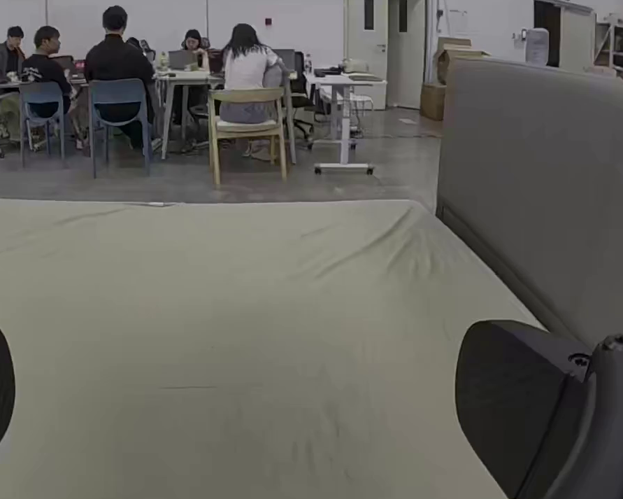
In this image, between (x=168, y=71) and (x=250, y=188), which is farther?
(x=168, y=71)

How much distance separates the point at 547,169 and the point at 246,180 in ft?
8.165

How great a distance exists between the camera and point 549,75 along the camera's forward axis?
722 millimetres

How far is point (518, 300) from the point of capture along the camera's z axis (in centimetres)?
88.9

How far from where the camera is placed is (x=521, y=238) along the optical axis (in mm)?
905

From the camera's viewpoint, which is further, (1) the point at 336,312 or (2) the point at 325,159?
(2) the point at 325,159

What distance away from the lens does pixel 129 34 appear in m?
4.731

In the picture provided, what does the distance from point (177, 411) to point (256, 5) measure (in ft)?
18.726

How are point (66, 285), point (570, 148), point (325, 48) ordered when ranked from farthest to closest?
point (325, 48) > point (66, 285) > point (570, 148)

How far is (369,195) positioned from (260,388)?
2.327m

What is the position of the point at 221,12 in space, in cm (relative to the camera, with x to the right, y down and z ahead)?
(-121.7, -334.2, 484.5)

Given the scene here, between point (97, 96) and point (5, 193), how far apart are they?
106.5 cm

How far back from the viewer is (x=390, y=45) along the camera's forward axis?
597.8cm

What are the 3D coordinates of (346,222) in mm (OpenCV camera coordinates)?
(110, -83, 1258)

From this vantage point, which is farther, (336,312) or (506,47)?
(506,47)

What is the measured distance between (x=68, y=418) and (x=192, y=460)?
20.8cm

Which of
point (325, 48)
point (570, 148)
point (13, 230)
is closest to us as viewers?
point (570, 148)

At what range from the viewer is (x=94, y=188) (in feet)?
8.657

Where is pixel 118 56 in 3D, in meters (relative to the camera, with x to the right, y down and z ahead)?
(-1.435, -1.407, 2.477)

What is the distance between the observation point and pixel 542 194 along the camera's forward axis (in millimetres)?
810

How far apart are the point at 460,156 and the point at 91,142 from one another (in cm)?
275.6

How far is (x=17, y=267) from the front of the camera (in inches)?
33.57

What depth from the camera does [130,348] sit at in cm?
70.1
